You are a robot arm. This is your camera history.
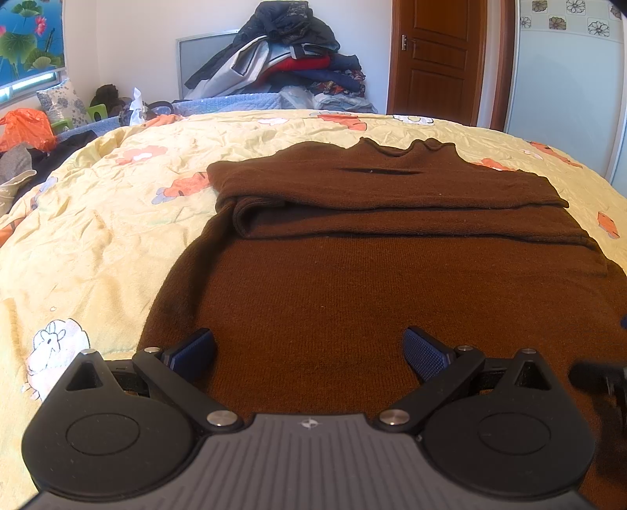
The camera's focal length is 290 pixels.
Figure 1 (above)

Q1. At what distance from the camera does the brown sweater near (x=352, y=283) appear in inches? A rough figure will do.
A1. 7 in

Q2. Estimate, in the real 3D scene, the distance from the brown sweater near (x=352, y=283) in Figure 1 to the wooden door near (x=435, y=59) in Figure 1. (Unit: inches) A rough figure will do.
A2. 105 in

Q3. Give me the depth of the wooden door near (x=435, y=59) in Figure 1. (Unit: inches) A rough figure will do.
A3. 75 in

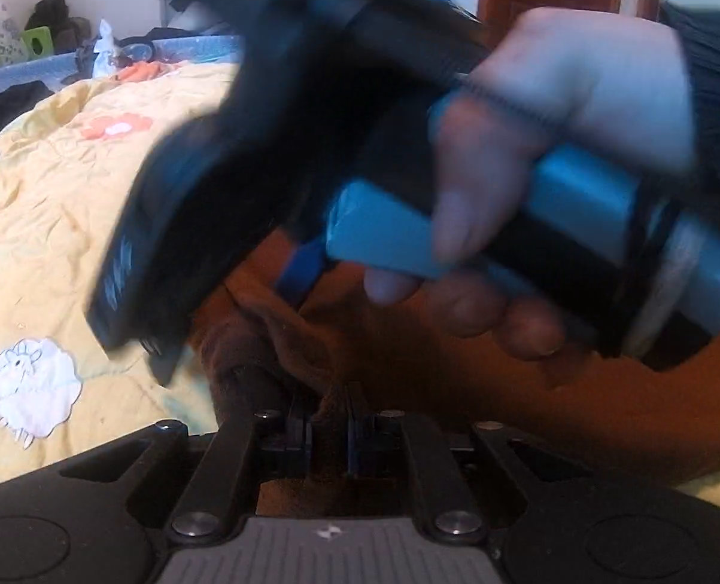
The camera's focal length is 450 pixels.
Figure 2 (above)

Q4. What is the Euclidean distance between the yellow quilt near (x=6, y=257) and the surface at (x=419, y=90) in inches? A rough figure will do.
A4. 13 in

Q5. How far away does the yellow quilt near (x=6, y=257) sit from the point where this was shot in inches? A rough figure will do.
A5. 10 in

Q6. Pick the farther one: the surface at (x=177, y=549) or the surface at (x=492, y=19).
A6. the surface at (x=492, y=19)

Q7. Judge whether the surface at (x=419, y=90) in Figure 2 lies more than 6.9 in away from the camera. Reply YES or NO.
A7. NO

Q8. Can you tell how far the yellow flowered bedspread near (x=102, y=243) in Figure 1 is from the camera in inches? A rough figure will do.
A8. 8 in

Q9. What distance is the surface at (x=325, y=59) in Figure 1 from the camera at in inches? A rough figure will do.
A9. 64 in

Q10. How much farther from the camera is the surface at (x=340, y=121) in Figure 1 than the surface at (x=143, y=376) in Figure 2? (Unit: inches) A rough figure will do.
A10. 14 in

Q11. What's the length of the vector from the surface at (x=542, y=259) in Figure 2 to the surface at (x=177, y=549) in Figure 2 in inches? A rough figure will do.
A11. 4 in

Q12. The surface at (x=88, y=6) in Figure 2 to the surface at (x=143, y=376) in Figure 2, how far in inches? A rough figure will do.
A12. 116 in

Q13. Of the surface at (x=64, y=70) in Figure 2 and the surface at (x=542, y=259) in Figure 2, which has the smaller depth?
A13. the surface at (x=542, y=259) in Figure 2

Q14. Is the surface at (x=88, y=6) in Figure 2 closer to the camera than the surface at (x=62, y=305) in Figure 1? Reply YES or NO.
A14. NO

